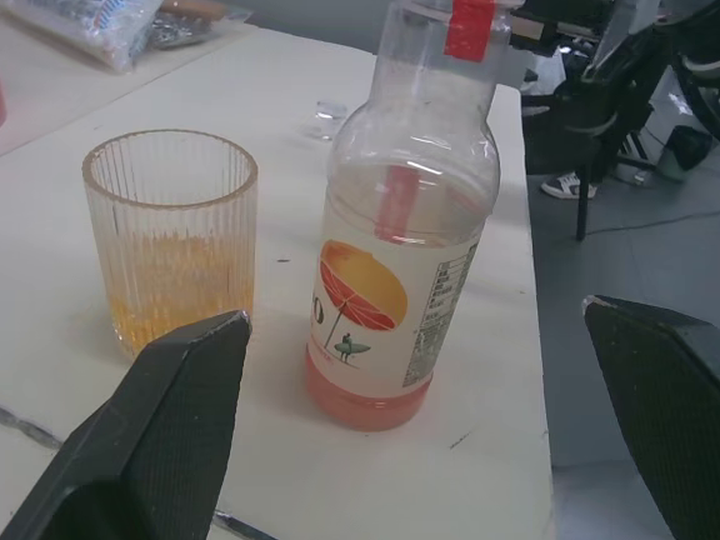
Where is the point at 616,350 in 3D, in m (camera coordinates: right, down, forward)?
(0.046, 0.015, 0.087)

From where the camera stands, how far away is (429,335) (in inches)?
7.61

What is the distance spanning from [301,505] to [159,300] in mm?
103

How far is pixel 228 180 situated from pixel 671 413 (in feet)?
0.681

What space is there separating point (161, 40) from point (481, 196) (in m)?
0.538

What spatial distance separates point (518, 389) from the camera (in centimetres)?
25.7

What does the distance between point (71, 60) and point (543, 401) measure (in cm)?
54.8

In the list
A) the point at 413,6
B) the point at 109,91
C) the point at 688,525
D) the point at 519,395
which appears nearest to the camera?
the point at 688,525

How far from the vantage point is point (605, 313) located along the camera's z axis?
9.0 centimetres

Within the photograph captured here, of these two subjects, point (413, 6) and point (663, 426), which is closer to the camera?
point (663, 426)

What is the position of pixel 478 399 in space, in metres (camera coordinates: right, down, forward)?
(0.060, 0.066, 0.247)

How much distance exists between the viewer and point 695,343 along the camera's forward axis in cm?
7.0

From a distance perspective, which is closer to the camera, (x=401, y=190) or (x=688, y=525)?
(x=688, y=525)

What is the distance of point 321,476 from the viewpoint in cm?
20.4

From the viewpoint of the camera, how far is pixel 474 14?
0.468 feet

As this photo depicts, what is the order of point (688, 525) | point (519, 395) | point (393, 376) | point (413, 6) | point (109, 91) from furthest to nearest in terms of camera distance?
point (109, 91) → point (519, 395) → point (393, 376) → point (413, 6) → point (688, 525)

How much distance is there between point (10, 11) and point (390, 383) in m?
0.613

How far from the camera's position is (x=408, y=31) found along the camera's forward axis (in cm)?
15.1

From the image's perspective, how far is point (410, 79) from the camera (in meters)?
0.158

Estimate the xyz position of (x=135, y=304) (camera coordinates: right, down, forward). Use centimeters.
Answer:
(-9.6, 1.5, 21.2)

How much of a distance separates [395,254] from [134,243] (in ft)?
0.341

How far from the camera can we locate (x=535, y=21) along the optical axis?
23.0 cm

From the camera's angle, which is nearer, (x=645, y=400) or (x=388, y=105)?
(x=645, y=400)
